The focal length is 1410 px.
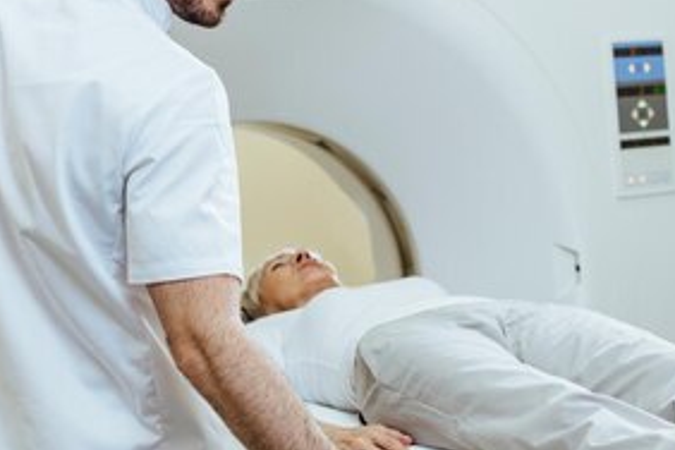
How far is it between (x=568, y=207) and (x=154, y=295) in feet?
3.61

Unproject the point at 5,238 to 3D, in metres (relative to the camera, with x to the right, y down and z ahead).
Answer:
(-0.35, 0.01, 1.52)

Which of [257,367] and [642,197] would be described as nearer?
[257,367]

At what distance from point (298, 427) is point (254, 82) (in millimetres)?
953

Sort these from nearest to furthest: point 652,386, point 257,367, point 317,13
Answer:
point 257,367 < point 652,386 < point 317,13

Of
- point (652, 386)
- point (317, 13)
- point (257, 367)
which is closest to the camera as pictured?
point (257, 367)

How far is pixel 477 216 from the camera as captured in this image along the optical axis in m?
2.35

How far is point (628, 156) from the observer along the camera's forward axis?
7.92ft

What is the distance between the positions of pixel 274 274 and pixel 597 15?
74 cm

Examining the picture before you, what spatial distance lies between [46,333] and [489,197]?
102cm

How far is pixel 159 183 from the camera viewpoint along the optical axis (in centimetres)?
140

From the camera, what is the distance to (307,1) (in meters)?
2.21

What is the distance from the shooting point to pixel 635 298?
2.42 m

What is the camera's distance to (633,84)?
2.42m

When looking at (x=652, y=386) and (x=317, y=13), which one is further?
(x=317, y=13)

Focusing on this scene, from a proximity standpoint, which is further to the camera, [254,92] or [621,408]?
[254,92]

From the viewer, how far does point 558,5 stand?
2.37 metres

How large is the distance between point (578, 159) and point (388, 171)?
325mm

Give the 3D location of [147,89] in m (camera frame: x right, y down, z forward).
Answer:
(-0.19, -0.13, 1.43)

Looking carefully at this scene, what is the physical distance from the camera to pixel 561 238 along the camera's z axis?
2344mm

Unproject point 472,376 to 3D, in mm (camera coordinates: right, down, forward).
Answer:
(157, 177, 1631)

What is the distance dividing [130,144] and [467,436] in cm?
52

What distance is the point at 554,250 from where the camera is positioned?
7.69 feet
